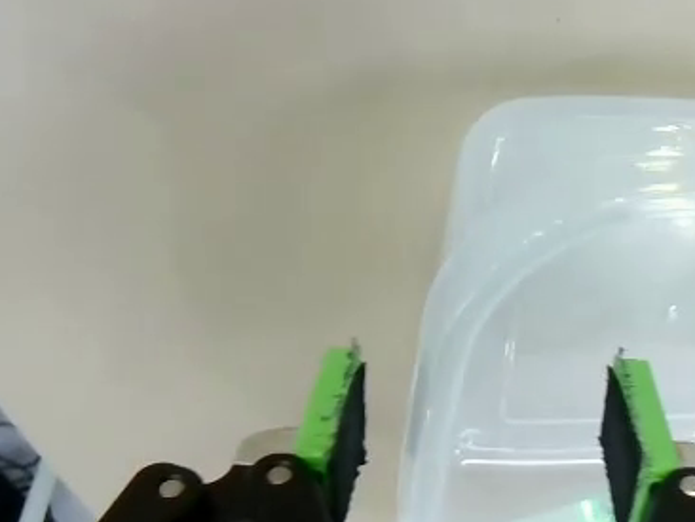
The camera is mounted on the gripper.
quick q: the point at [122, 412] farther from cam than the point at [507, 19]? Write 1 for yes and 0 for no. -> 1
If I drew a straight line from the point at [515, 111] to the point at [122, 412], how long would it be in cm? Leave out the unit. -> 19.5
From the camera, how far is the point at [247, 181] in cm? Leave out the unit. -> 21.4
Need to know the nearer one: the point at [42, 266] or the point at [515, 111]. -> point at [515, 111]
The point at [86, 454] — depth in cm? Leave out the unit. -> 28.8
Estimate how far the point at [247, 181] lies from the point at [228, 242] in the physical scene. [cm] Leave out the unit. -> 2.4
